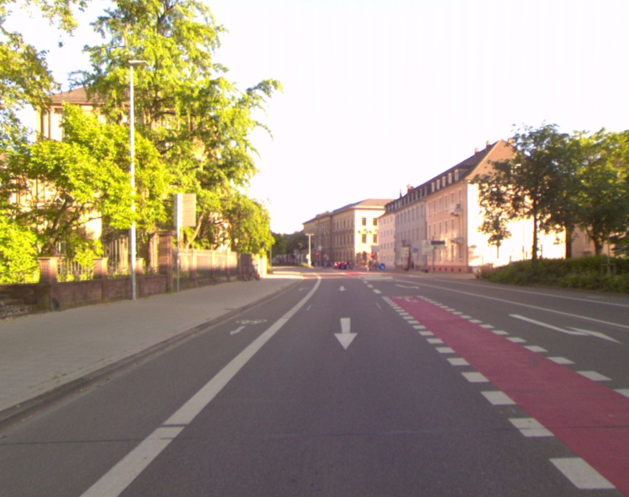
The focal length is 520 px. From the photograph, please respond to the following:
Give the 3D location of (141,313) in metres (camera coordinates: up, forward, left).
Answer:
(-1.92, 15.68, 4.95)

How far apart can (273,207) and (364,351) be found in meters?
33.4

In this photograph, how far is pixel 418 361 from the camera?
27.1ft

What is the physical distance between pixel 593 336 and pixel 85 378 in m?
9.27

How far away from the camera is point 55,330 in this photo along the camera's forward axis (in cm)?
1197

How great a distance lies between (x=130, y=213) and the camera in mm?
18301

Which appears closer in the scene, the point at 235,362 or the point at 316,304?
the point at 235,362

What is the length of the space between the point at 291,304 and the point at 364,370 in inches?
475

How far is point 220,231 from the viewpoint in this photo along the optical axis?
44.3m

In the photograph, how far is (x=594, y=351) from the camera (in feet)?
28.1

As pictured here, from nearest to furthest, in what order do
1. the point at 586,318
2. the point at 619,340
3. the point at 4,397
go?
the point at 4,397
the point at 619,340
the point at 586,318

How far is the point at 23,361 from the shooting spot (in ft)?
28.3

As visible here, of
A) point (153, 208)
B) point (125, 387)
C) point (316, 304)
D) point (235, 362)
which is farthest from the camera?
point (153, 208)

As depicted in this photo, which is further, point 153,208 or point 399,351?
point 153,208

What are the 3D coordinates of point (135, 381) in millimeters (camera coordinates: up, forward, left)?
(-1891, 7612, 2498)

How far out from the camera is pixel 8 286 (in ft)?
54.9

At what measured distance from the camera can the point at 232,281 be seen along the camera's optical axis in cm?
3497

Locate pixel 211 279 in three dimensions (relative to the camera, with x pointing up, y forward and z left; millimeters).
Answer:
(-1810, 30764, 5758)

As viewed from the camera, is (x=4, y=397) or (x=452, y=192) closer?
(x=4, y=397)

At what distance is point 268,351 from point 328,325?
3.64m

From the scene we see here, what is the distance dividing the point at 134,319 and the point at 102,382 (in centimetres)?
721

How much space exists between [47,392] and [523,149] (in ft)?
109

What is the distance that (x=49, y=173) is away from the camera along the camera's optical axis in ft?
65.8
